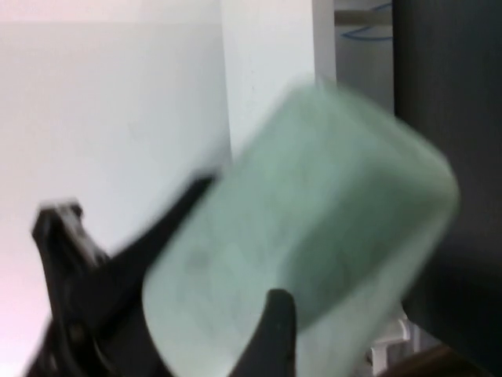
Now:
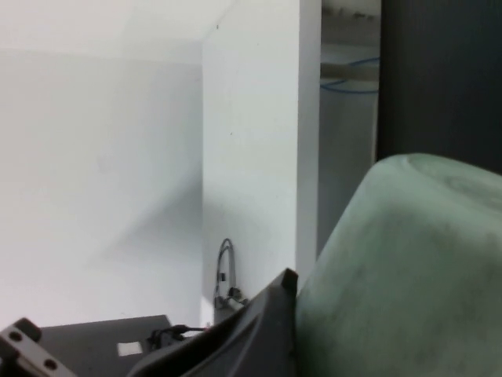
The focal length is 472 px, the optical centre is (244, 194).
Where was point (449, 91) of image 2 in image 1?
[464, 23]
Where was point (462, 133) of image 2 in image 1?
[477, 63]
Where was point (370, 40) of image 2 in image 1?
out of view
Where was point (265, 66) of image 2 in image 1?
[286, 18]
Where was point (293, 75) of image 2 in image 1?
[313, 24]
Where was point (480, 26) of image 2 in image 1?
out of view
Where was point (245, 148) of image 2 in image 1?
[273, 102]
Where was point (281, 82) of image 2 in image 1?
[303, 32]
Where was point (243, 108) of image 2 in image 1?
[269, 64]
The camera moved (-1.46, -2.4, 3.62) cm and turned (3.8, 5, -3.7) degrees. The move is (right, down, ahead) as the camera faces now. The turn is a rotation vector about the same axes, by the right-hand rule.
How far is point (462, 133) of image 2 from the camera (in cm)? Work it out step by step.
Match in image 1: (477, 63)
Lens distortion: small
Without the rotation = (477, 63) rotated by (-3.8, -5, 3.7) degrees = (431, 114)
Parallax in x = 431 - 462 = -31 px
Pixels from centre = 431 - 244 = 187 px
Depth = (focal length · move right - pixels from centre · move ahead) / parallax = (472 · (-1.46) - 187 · 3.62) / (-31) = (-689.12 - 676.94) / (-31) = -1366.06 / (-31) = 44.1 cm
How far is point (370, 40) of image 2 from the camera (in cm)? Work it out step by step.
Match in image 1: out of view, so can't triangulate
Depth ≈ 71.9 cm
